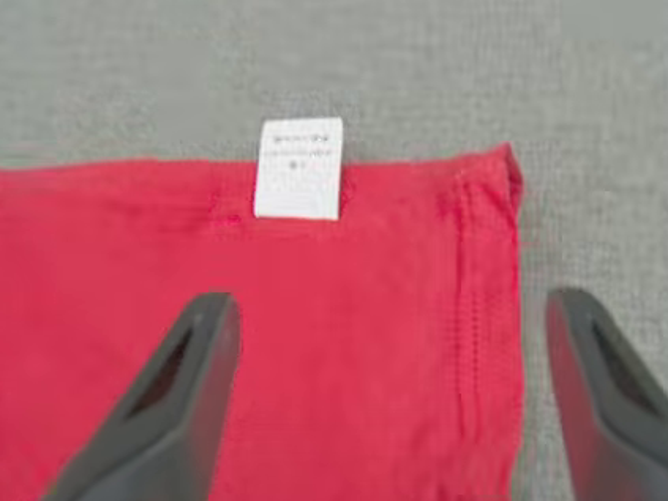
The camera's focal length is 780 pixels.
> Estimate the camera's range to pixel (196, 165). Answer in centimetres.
25.9 centimetres
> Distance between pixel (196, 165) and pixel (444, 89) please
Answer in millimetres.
89 millimetres
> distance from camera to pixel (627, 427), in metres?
0.082 metres
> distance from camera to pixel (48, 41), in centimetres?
31.9 centimetres
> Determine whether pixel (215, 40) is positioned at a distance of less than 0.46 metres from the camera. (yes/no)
yes
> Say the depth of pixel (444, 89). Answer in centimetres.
27.0 centimetres
